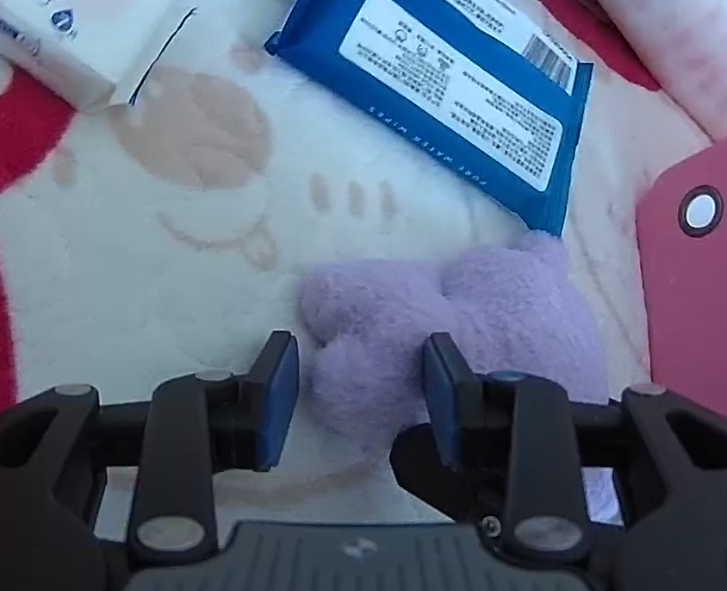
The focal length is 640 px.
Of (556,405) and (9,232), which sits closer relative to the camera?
(556,405)

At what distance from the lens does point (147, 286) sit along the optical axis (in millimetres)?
151

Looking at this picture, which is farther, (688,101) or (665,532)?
(688,101)

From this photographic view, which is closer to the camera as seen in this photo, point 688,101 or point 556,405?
point 556,405

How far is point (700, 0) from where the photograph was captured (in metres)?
0.277

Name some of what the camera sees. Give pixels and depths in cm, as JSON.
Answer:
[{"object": "blanket", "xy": [212, 201], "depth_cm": 16.7}]

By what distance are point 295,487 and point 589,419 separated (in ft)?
0.287

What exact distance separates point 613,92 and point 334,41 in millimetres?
184

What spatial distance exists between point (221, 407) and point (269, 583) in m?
0.047

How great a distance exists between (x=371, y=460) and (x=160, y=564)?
0.389 feet

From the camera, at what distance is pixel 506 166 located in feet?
0.708

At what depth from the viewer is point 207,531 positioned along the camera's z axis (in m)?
0.067

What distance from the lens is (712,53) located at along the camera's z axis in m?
0.313

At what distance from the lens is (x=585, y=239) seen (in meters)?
0.260

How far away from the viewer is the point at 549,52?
0.745 feet

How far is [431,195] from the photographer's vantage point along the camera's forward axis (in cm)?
21.5

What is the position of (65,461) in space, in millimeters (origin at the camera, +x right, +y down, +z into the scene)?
(-39, 23, 77)

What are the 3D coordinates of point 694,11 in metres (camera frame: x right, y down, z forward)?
(0.178, -0.144, 0.284)
